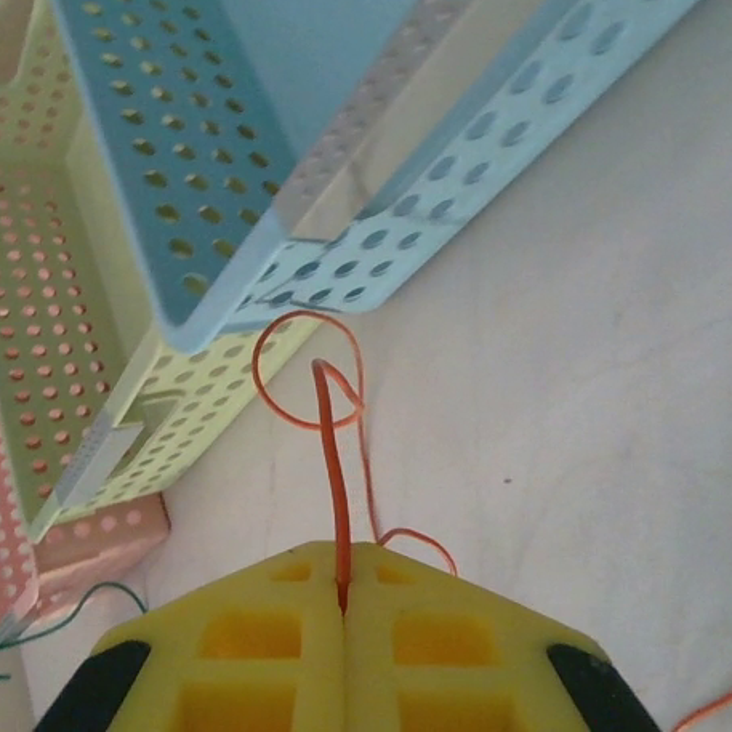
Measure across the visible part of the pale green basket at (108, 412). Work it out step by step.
Physical span ≈ 29.3 cm
Edges: (34, 5), (155, 490)
Span in pixels = √((155 − 34)² + (490 − 5)²) = 500 px
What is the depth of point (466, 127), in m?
0.14
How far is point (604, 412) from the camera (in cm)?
17.2
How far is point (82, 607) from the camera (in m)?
0.53
